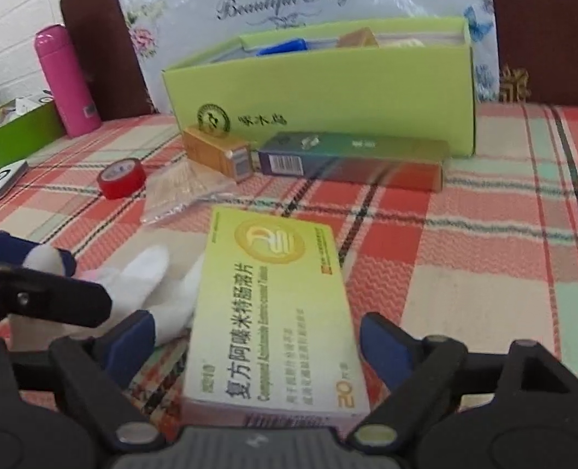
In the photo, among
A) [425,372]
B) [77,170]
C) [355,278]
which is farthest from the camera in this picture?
[77,170]

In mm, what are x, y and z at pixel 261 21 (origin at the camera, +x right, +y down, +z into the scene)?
(-29, -253, 437)

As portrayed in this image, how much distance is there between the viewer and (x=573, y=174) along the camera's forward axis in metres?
0.247

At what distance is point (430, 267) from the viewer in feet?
0.687

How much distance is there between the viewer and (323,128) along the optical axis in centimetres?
32.2

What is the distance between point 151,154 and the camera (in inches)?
16.34

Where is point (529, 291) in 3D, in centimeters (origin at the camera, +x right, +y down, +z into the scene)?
(12.3, 3.0, 18.0)

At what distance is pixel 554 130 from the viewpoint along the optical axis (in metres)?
0.299

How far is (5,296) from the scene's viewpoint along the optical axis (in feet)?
0.359

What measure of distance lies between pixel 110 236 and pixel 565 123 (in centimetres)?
41.0

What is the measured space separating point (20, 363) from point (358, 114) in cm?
28.2

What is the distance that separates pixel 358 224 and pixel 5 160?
565mm

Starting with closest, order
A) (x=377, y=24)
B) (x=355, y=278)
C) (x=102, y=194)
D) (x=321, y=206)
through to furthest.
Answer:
(x=355, y=278), (x=321, y=206), (x=102, y=194), (x=377, y=24)

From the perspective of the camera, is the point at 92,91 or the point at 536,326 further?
the point at 92,91

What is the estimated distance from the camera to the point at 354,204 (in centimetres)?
27.0

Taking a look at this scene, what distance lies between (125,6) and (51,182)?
27.7 centimetres

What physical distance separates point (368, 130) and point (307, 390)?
0.781 ft

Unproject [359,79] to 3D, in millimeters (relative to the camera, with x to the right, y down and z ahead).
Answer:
(54, -113, 282)

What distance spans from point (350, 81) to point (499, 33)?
8.12 inches

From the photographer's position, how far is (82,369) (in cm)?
7.2

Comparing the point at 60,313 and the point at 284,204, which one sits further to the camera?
the point at 284,204

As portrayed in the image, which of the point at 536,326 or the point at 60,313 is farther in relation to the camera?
the point at 536,326

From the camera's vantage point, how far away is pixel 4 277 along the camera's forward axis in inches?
4.35
